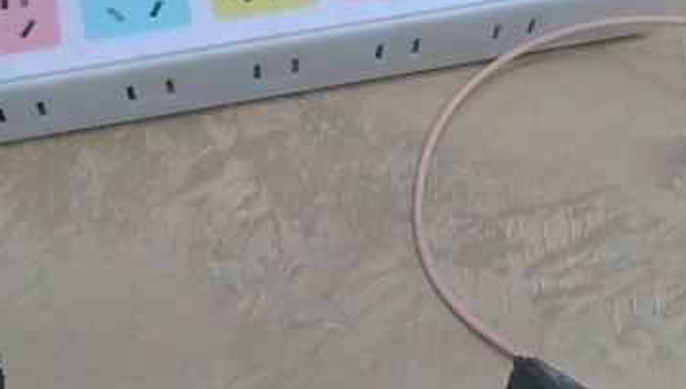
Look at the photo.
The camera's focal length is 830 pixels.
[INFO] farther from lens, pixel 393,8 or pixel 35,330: pixel 393,8
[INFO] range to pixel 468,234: 26.4cm
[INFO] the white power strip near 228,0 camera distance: 27.3cm
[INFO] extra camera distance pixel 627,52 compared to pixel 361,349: 7.2cm
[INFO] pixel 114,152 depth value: 27.3cm
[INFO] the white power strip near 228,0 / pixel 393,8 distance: 5.4cm
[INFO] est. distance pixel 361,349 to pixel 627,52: 15.6cm
